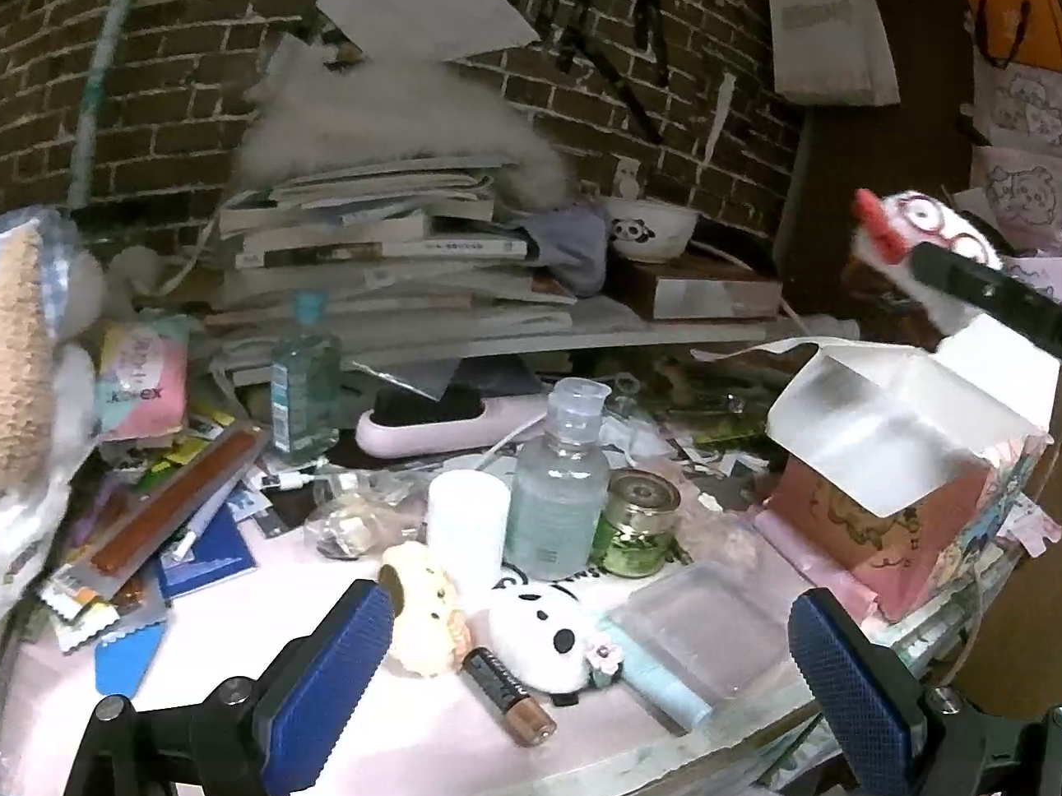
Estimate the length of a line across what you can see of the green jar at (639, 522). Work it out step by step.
True size ≈ 6.2 cm
Opposite edges: (625, 577), (652, 473)
Size in the image = √((652 − 625)² + (577 − 473)²) = 107 px
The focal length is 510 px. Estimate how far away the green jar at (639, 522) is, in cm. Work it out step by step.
Distance = focal length × true size ÷ size in the image = 510 × 6.2 ÷ 107 = 29.6 cm
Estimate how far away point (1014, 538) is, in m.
0.421
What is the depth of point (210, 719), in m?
0.054
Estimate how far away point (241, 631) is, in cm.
18.1
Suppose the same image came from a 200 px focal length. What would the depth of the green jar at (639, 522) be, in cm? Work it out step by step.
Distance = focal length × true size ÷ size in the image = 200 × 6.2 ÷ 107 = 11.6 cm
